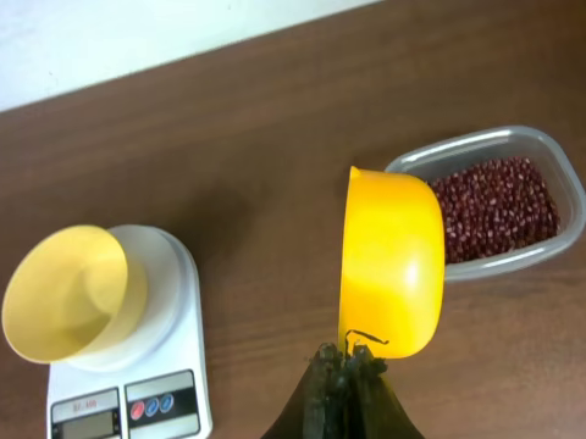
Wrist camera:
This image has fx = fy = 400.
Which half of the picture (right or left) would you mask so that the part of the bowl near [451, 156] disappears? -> Right
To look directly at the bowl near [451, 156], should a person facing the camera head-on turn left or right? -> Left
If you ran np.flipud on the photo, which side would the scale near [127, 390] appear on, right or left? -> Left
